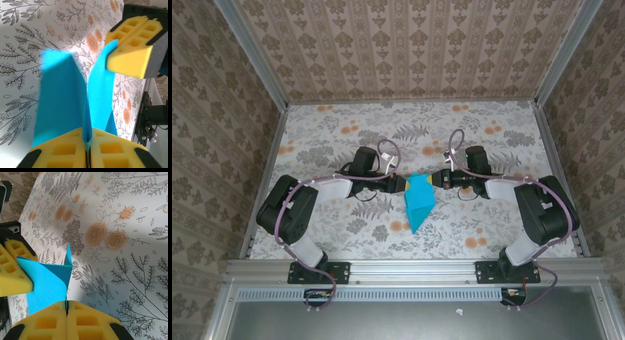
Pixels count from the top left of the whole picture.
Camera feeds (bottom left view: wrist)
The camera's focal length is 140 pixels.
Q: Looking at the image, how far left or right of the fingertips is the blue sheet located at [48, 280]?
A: 1.5 cm to the left.
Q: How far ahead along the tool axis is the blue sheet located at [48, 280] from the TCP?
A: 2.9 cm.
